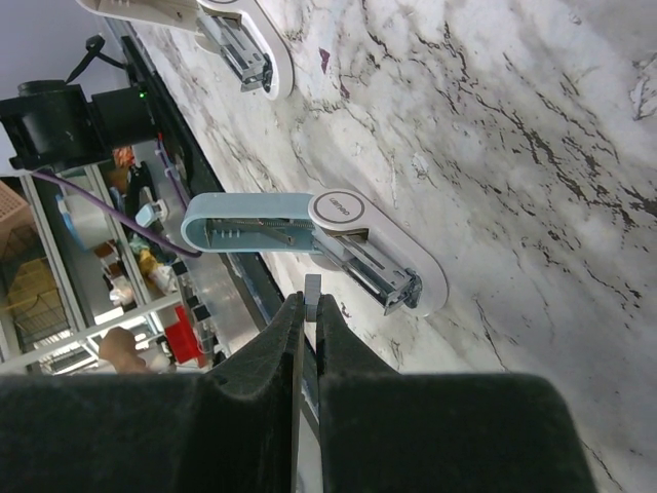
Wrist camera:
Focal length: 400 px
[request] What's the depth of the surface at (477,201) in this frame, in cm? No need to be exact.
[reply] 12 cm
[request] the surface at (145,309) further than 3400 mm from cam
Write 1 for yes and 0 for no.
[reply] 0
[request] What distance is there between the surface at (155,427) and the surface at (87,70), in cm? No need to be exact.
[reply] 61 cm
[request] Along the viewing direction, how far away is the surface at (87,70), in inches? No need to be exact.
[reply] 20 in
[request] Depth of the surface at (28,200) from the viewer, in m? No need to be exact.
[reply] 2.11 m
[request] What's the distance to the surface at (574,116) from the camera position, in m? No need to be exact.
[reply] 0.09 m
